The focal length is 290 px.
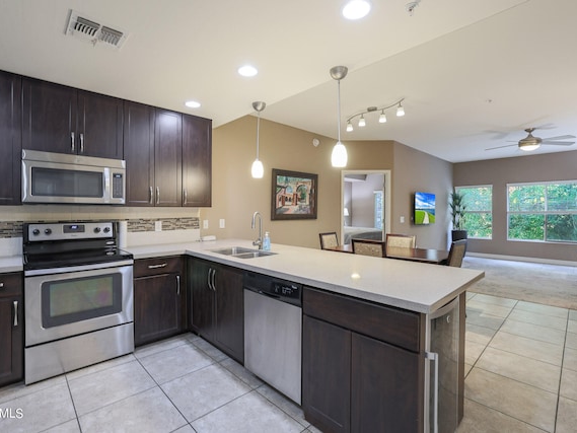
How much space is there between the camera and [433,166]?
7.37 m

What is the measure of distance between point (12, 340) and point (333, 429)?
2260 mm

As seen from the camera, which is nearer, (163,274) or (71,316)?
(71,316)

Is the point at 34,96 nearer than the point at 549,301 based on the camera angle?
Yes

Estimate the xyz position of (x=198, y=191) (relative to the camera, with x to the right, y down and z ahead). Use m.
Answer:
(-1.05, -0.29, 3.28)

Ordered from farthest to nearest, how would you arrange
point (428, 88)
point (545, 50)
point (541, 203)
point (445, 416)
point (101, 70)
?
point (541, 203) > point (428, 88) > point (545, 50) > point (101, 70) > point (445, 416)

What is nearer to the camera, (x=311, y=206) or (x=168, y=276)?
(x=168, y=276)

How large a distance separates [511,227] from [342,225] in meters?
5.46

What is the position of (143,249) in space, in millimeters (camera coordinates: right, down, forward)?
(-1424, 329, 2758)

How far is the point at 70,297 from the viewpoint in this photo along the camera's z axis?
2186 millimetres

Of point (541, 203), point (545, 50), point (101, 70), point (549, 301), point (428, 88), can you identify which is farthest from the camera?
point (541, 203)

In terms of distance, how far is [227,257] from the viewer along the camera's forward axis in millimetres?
2442

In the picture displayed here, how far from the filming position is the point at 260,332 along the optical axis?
2.07 meters

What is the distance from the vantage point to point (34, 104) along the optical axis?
226cm

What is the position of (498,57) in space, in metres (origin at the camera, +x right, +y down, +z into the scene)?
(1.90, -1.45, 2.71)

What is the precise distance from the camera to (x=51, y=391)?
196cm

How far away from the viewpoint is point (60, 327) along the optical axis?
2125mm

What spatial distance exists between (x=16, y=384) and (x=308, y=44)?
10.5ft

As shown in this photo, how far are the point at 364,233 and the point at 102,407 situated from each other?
211 inches

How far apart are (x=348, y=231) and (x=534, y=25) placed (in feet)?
14.8

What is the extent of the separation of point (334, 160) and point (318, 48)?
79 centimetres

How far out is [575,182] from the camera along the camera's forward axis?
7030 mm

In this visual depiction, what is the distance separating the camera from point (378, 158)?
5662 mm
